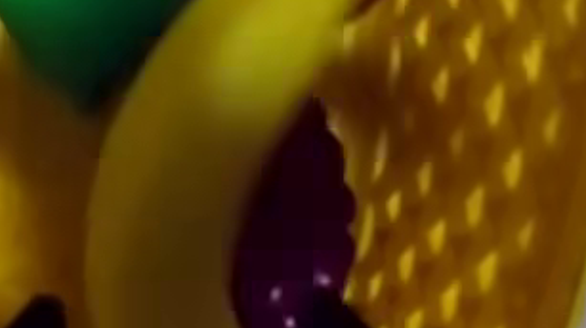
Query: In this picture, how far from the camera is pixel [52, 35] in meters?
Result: 0.167 m
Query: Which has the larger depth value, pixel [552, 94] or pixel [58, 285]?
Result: pixel [58, 285]
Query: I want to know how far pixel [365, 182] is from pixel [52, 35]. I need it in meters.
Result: 0.113 m
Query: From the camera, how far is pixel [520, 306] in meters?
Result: 0.183 m
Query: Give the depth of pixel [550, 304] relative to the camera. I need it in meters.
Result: 0.172 m
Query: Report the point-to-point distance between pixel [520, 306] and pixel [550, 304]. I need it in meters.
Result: 0.012 m
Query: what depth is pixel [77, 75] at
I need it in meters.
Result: 0.185 m
